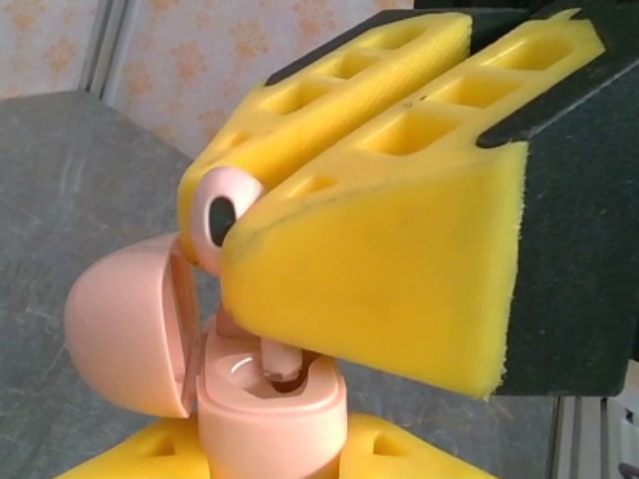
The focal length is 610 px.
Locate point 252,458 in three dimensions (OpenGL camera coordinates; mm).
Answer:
(-8, -26, -72)

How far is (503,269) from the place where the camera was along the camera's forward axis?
0.246 feet

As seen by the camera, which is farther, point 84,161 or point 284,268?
point 84,161

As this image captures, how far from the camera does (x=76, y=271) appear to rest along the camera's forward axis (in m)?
0.502

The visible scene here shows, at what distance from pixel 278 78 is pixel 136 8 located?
78.1 centimetres

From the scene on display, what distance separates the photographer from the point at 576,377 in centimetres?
9.3

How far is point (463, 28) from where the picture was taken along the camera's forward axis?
0.107 metres

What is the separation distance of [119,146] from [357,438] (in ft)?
2.294

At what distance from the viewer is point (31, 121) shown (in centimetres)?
67.7

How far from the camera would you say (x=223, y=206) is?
0.079 m

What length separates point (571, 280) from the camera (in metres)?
0.083

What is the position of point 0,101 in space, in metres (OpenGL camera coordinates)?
(-0.378, 0.164, -0.684)

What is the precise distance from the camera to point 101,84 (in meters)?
0.838

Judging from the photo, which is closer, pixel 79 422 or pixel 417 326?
pixel 417 326

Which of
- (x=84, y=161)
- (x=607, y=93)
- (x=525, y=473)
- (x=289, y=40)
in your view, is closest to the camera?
(x=607, y=93)

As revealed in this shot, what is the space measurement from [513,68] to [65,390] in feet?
1.274

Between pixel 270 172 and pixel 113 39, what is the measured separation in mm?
809

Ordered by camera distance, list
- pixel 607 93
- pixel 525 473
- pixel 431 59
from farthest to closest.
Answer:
pixel 525 473 > pixel 431 59 > pixel 607 93

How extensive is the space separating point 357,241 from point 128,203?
589mm

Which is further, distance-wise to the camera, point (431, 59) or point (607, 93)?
point (431, 59)

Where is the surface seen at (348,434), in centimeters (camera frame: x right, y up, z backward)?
(0.4, -2.6, -8.0)

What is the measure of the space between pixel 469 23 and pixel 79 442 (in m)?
0.361

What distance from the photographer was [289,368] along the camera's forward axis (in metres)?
0.083
